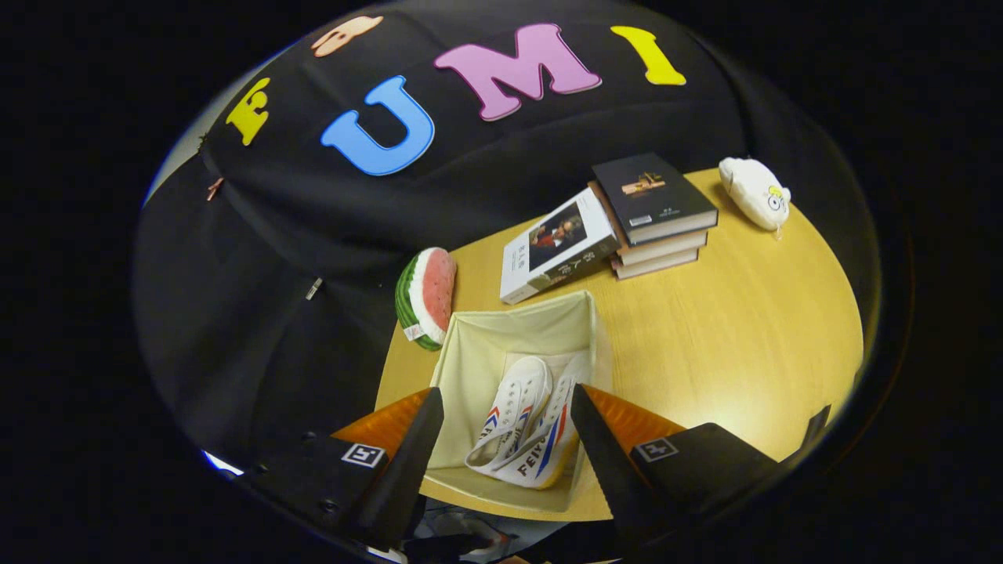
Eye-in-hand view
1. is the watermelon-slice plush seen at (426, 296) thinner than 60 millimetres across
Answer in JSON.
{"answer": false}
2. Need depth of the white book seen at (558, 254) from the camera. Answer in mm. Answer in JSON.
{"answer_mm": 451}
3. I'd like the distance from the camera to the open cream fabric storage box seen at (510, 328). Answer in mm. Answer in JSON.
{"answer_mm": 357}
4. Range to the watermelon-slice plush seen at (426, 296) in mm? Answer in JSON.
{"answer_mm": 553}
